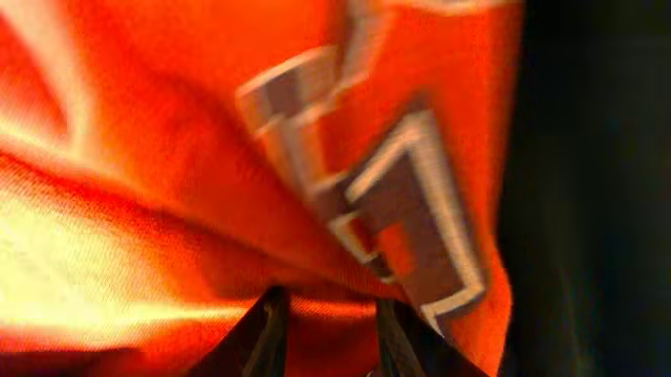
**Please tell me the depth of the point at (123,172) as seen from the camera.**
Looks like 8.2 cm.

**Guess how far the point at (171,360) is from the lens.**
Estimated at 10.1 cm.

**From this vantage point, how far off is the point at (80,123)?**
Approximately 7.7 cm.

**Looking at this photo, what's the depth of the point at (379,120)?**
8.1 cm or so.

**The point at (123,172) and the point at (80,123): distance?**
Approximately 1.4 cm.

